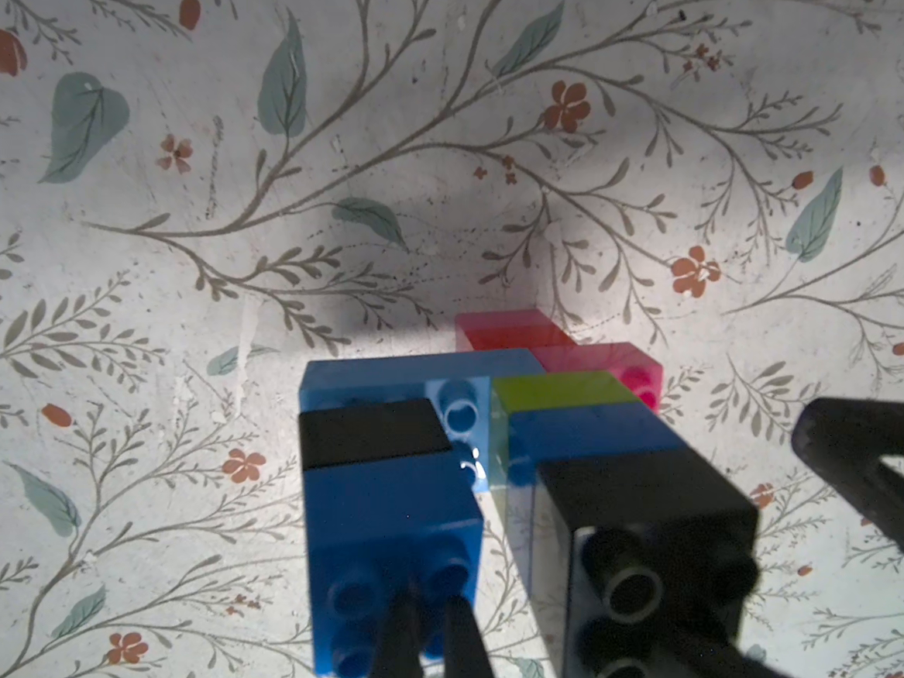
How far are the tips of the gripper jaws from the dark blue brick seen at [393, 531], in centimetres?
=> About 2.2 centimetres from the dark blue brick seen at [393, 531].
